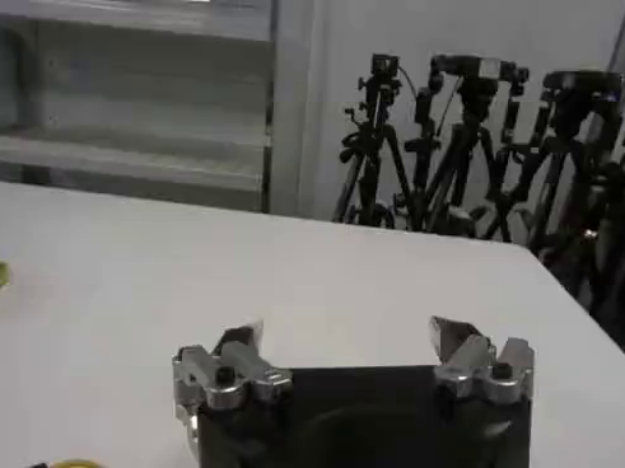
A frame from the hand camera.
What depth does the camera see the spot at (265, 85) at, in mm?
1381

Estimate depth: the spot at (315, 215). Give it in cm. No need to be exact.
164

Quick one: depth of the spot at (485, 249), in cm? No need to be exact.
59

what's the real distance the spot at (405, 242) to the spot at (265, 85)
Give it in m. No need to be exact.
0.98

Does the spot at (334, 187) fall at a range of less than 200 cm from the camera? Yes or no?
Yes.

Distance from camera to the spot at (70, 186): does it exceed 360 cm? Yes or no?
No.

